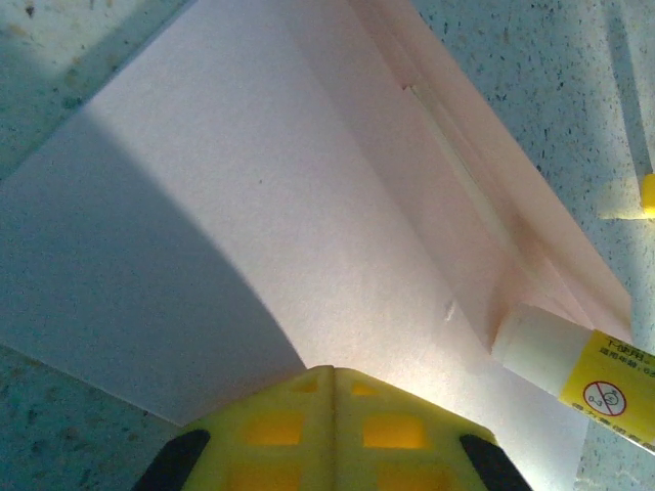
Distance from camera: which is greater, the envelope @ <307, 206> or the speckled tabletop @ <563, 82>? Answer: the speckled tabletop
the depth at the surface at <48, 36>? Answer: approx. 0.066 m
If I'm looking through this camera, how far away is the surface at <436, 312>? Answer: approx. 0.121 m
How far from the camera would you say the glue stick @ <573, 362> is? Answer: approx. 0.116 m
